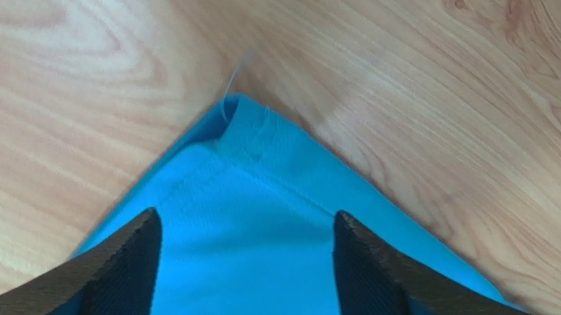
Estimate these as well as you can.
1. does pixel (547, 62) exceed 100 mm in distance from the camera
yes
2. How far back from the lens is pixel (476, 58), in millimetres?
167 mm
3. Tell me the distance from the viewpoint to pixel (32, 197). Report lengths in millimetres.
182 mm
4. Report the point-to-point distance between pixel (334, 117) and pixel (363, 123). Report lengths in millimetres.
11 mm
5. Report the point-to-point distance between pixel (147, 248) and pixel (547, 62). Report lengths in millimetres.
144 mm
